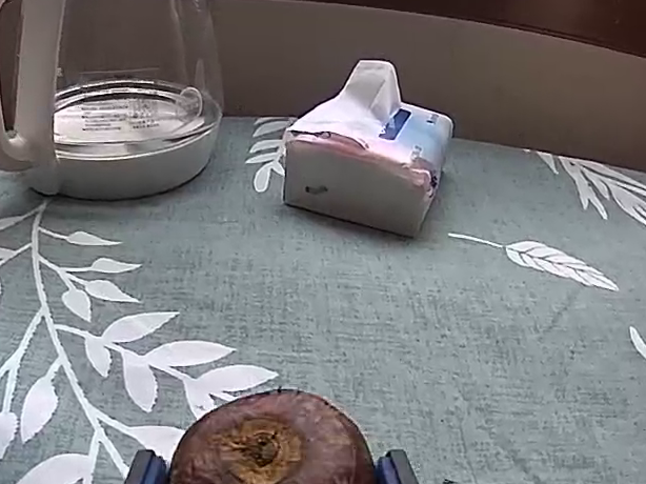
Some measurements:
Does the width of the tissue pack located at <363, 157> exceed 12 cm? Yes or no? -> No.
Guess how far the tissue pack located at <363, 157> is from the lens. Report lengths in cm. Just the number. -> 38.7
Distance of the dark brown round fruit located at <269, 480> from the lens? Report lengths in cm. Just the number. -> 11.2
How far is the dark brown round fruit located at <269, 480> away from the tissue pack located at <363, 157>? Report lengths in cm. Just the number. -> 30.7
